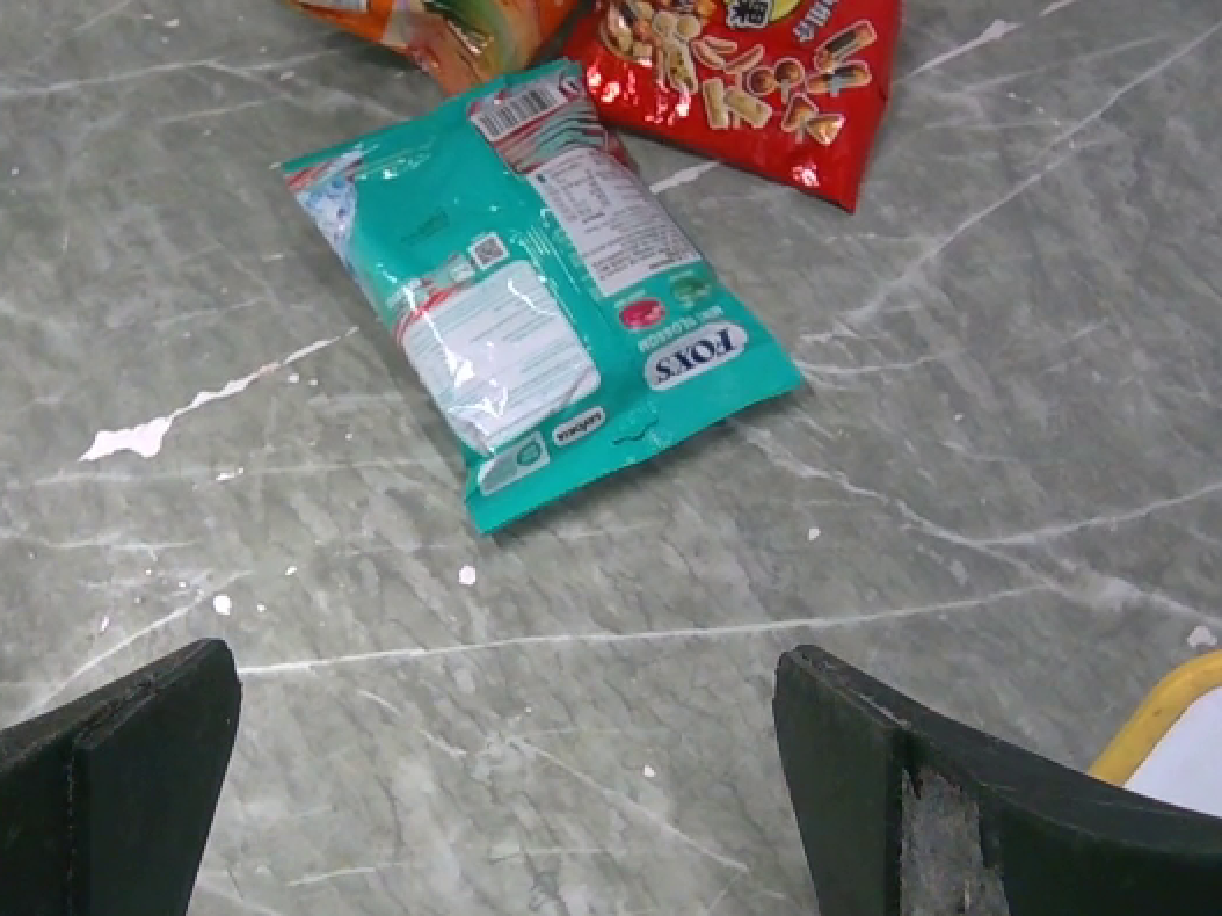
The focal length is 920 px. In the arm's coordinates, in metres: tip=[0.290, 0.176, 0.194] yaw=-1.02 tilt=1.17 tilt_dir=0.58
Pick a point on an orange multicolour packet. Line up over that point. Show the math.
Orange multicolour packet: at (467, 45)
Where the gripper would land: (562, 741)
Offset right in the picture ≈ -0.038 m
Offset up in the picture ≈ 0.282 m
Picture right, in the arm's axes = (cos(yaw), sin(yaw)) = (cos(-1.02), sin(-1.02)) = (0.523, -0.852)
Picture up, in the arm's axes = (-sin(yaw), cos(yaw)) = (0.852, 0.523)
Move = offset right × picture right + offset up × picture up = -0.038 × (0.523, -0.852) + 0.282 × (0.852, 0.523) = (0.220, 0.180) m
Target = tip + move = (0.290, 0.176) + (0.220, 0.180) = (0.510, 0.356) m
Length of the move = √(0.220² + 0.180²) = 0.284 m
Lined up already (within 0.02 m)? 0.284 ≥ 0.02, so no
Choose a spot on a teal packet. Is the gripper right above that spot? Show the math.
Teal packet: at (576, 337)
Where the gripper would land: (562, 741)
Offset right in the picture ≈ 0.006 m
Offset up in the picture ≈ 0.144 m
Picture right, in the arm's axes = (cos(yaw), sin(yaw)) = (cos(-1.02), sin(-1.02)) = (0.523, -0.852)
Picture up, in the arm's axes = (-sin(yaw), cos(yaw)) = (0.852, 0.523)
Move = offset right × picture right + offset up × picture up = 0.006 × (0.523, -0.852) + 0.144 × (0.852, 0.523) = (0.126, 0.070) m
Target = tip + move = (0.290, 0.176) + (0.126, 0.070) = (0.416, 0.246) m
Length of the move = √(0.126² + 0.070²) = 0.144 m
Lined up (within 0.02 m)? 0.144 ≥ 0.02, so no
